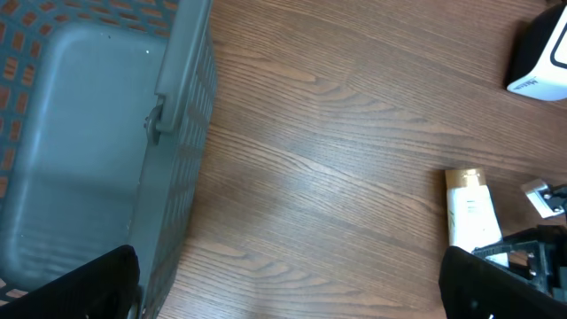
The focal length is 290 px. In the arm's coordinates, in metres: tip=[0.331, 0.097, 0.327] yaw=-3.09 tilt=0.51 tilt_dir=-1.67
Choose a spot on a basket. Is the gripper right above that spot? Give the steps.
Basket: pixel (109, 71)
Going straight down, the gripper lands at: (265, 192)
Gap right in the image ≈ -0.223 m
Gap up in the image ≈ 0.172 m
Image right, in the arm's axes = (cos(yaw), sin(yaw)) = (cos(-3.09), sin(-3.09)) = (-0.999, -0.052)
Image up, in the arm's axes = (-sin(yaw), cos(yaw)) = (0.052, -0.999)
Move = gap right × image right + gap up × image up = -0.223 × (-0.999, -0.052) + 0.172 × (0.052, -0.999) = (0.232, -0.160) m
Target = tip + move = (0.331, 0.097) + (0.232, -0.160) = (0.563, -0.063) m
Distance to move = √(0.232² + (-0.160)²) = 0.282 m
Lined up (within 0.02 m)? 0.282 ≥ 0.02, so no
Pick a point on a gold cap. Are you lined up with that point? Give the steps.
Gold cap: pixel (459, 177)
Going straight down, the gripper lands at: (265, 192)
Gap right in the image ≈ 0.278 m
Gap up in the image ≈ 0.026 m
Image right, in the arm's axes = (cos(yaw), sin(yaw)) = (cos(-3.09), sin(-3.09)) = (-0.999, -0.052)
Image up, in the arm's axes = (-sin(yaw), cos(yaw)) = (0.052, -0.999)
Move = gap right × image right + gap up × image up = 0.278 × (-0.999, -0.052) + 0.026 × (0.052, -0.999) = (-0.276, -0.040) m
Target = tip + move = (0.331, 0.097) + (-0.276, -0.040) = (0.055, 0.057) m
Distance to move = √((-0.276)² + (-0.040)²) = 0.279 m
Lined up (within 0.02 m)? 0.279 ≥ 0.02, so no
